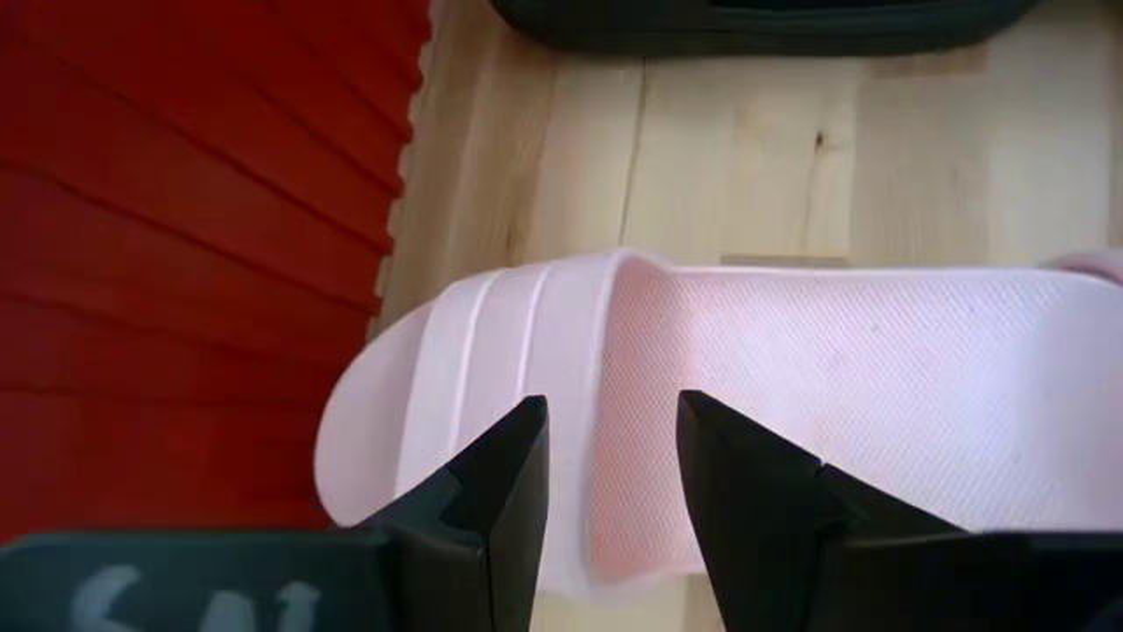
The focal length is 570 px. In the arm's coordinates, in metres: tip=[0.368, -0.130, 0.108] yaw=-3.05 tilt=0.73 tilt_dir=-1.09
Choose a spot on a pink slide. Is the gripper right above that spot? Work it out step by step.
Pink slide: at (934, 374)
Going straight down, the gripper lands at: (668, 449)
Offset right in the picture ≈ 0.072 m
Offset up in the picture ≈ 0.017 m
Picture right, in the arm's axes = (cos(yaw), sin(yaw)) = (cos(-3.05), sin(-3.05)) = (-0.996, -0.091)
Picture up, in the arm's axes = (-sin(yaw), cos(yaw)) = (0.091, -0.996)
Move = offset right * picture right + offset up * picture up = 0.072 * (-0.996, -0.091) + 0.017 * (0.091, -0.996) = (-0.070, -0.023) m
Target = tip + move = (0.368, -0.130) + (-0.070, -0.023) = (0.298, -0.153) m
Distance to move = sqrt((-0.070)^2 + (-0.023)^2) = 0.074 m
Lined up (within 0.02 m)? 0.074 >= 0.02, so no
